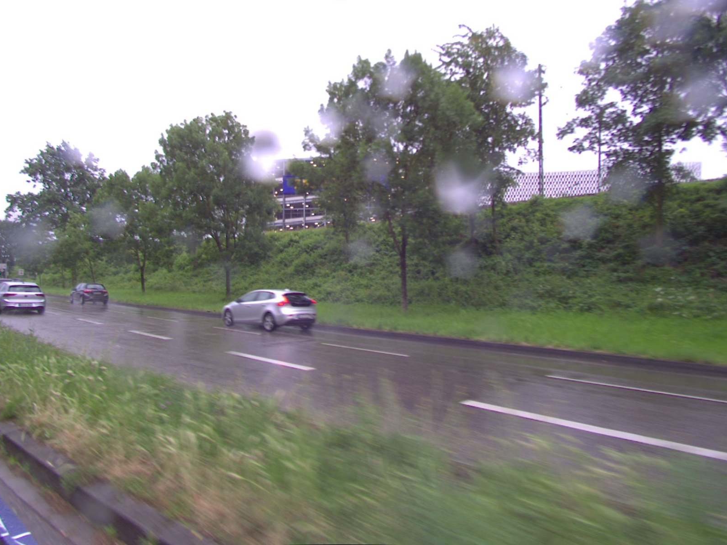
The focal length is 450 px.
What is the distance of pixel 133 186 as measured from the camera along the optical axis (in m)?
37.4

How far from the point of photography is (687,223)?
2048 centimetres

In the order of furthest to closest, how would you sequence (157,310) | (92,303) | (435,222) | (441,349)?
1. (92,303)
2. (157,310)
3. (435,222)
4. (441,349)

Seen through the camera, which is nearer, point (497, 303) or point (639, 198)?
point (497, 303)

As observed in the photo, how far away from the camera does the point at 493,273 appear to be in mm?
22897

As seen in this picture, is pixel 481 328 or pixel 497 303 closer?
pixel 481 328

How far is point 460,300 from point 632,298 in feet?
22.0

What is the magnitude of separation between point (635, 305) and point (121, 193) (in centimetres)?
3894

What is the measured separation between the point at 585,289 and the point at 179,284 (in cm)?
3850

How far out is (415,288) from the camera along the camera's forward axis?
78.5 feet

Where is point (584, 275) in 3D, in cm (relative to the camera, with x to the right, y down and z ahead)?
(954, 15, 2009)

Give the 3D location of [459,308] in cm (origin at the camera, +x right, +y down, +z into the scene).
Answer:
(423, 154, 2029)

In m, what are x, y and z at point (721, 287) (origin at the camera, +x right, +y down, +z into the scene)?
(12.75, 0.52, 16.77)

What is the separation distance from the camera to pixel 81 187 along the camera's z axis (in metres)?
64.9

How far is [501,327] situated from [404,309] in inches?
220

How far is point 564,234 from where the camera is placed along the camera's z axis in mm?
22996

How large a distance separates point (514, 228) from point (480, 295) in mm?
7844

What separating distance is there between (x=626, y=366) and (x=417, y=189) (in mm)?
9451

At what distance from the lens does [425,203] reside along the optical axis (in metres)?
15.9

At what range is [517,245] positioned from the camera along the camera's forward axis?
23.7 meters

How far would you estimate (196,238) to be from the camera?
27.1 metres

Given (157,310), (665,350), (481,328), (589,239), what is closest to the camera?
(665,350)

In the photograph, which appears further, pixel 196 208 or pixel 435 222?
pixel 196 208
